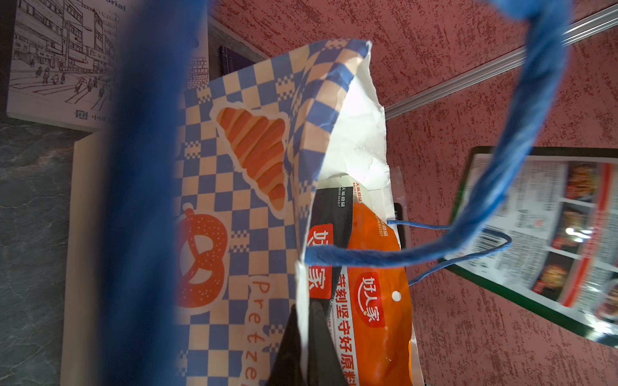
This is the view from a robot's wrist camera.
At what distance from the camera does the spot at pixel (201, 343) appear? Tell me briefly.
Maybe 5.4 inches.

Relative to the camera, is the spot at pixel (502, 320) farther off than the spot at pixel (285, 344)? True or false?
true

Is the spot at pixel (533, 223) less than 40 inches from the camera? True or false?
true

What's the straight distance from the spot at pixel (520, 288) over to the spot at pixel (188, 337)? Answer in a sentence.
The distance is about 21.4 inches.

